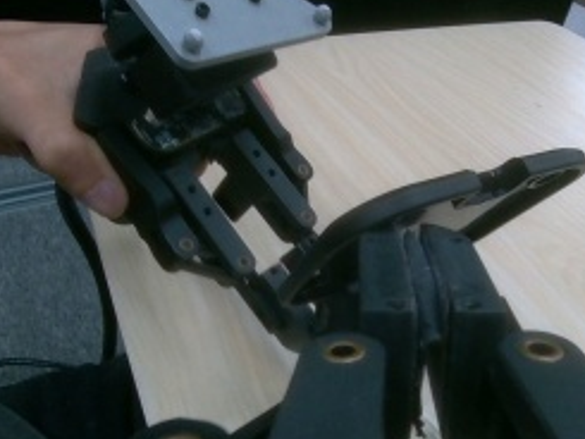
### Camera distance of the spot at (397, 99)? Tell me briefly.
Somewhere near 45.4 cm.

### Find which of the spot at (130, 122) and the spot at (41, 285) lies farther from the camera. Answer in a sentence.
The spot at (41, 285) is farther.

### Less than 40 cm from the camera: is that where the spot at (182, 127) is?
Yes

### If I'm looking through this camera, how far away is the spot at (567, 373)? Answer in a sentence.
I'd say 6.0 cm.

